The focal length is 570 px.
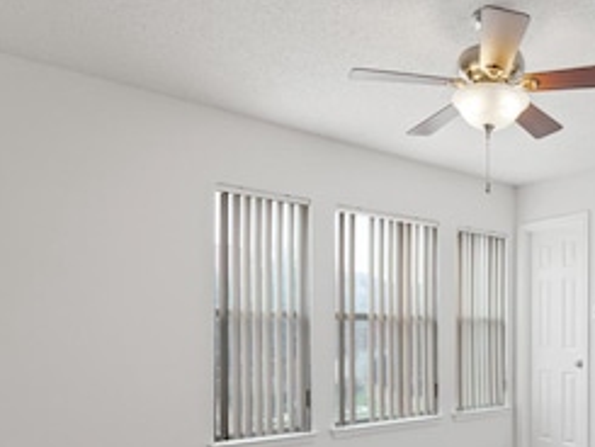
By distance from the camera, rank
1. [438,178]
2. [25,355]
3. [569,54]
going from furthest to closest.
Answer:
[438,178]
[25,355]
[569,54]

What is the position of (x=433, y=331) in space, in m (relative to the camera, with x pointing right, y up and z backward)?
(1.12, -0.88, -4.49)

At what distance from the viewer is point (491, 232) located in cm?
490

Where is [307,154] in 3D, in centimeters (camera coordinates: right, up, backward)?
(13, 44, -419)

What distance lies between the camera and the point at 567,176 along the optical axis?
4.57m

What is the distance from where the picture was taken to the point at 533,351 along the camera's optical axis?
15.5ft

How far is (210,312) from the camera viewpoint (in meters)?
3.71

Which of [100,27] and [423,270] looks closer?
[100,27]

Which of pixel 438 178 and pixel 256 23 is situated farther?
pixel 438 178

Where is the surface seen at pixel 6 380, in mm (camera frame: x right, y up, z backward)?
(-1351, -811, -3218)

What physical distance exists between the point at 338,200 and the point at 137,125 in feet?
4.31

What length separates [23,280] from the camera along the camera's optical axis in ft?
11.0

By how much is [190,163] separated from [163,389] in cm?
134

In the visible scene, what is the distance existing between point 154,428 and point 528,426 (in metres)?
3.12

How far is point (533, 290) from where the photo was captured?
190 inches

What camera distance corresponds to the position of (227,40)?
9.92 ft

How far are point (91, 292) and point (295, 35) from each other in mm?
1744

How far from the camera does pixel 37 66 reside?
11.7 feet

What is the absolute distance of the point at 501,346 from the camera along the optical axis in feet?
15.9

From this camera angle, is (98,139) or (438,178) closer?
(98,139)

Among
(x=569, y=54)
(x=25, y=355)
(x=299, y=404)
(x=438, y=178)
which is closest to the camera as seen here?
(x=569, y=54)

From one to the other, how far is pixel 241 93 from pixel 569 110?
1923 millimetres

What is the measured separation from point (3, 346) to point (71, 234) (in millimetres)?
644
